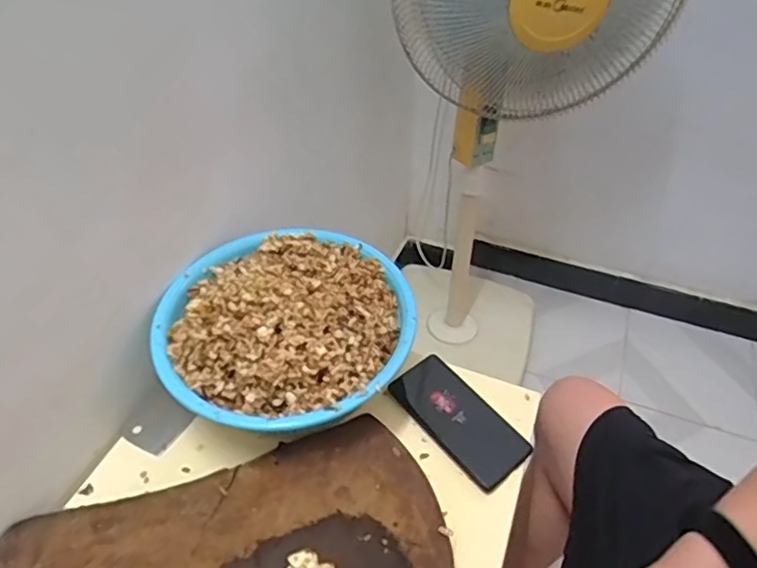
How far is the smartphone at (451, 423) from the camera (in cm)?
63.7
